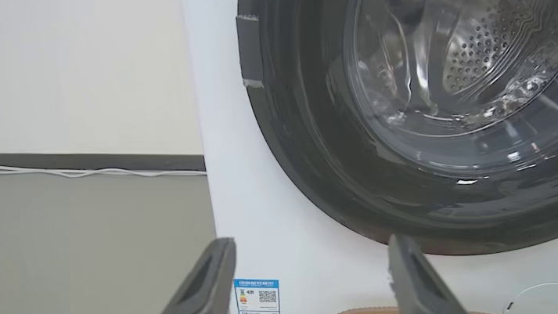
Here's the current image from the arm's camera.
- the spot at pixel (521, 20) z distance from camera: 40.3 cm
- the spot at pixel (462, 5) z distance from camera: 40.5 cm
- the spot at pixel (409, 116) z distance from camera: 44.5 cm
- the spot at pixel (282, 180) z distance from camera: 46.8 cm
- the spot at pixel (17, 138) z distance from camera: 121.3 cm
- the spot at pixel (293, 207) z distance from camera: 48.3 cm
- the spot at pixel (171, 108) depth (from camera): 112.0 cm
